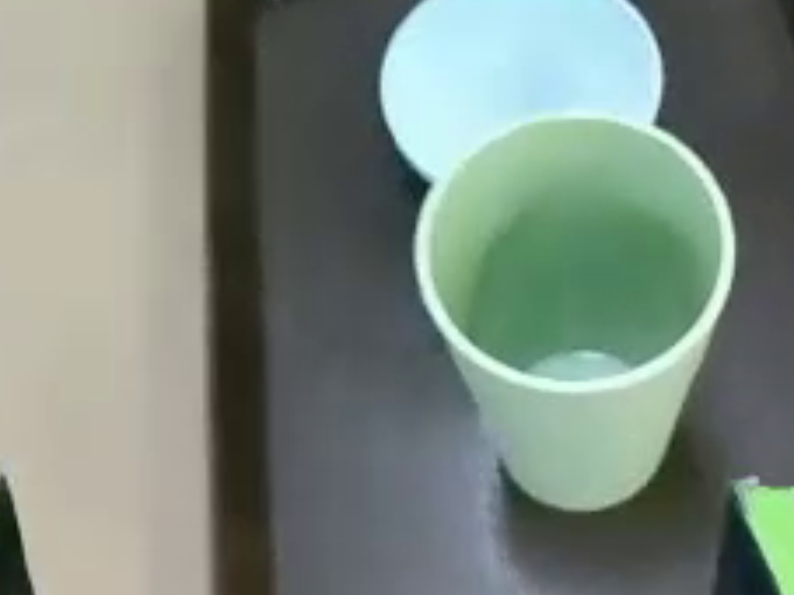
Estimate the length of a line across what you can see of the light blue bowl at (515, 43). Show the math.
True size ≈ 11.2 cm
Opposite edges: (382, 95), (645, 23)
Size in the image = √((645 - 382)² + (95 - 23)²) = 273 px
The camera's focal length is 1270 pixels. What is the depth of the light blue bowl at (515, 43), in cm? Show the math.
Distance = focal length · true size / size in the image = 1270 · 11.2 / 273 = 52.1 cm
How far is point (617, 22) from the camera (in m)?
0.511
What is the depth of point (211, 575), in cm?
45.1
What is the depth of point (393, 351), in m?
0.509
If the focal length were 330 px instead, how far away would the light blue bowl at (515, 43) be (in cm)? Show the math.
Distance = focal length · true size / size in the image = 330 · 11.2 / 273 = 13.5 cm
